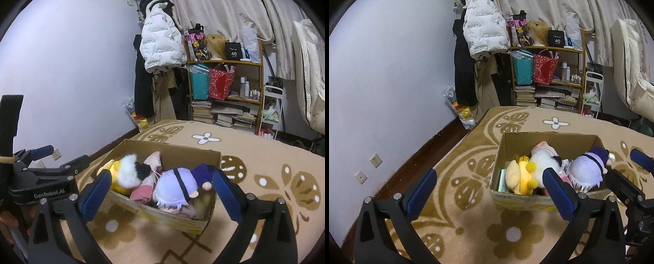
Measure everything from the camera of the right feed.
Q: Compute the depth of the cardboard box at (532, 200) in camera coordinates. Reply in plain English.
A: The estimated depth of the cardboard box at (532, 200) from the camera is 0.171 metres.
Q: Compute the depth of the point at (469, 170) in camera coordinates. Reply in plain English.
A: The estimated depth of the point at (469, 170) from the camera is 0.364 metres.
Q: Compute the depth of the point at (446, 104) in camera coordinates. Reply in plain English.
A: The estimated depth of the point at (446, 104) from the camera is 1.201 metres.
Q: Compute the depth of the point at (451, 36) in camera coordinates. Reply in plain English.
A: The estimated depth of the point at (451, 36) from the camera is 0.974 metres.
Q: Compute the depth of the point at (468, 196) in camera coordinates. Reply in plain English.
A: The estimated depth of the point at (468, 196) from the camera is 0.290 metres.
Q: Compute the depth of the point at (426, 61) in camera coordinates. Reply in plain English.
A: The estimated depth of the point at (426, 61) from the camera is 0.870 metres.
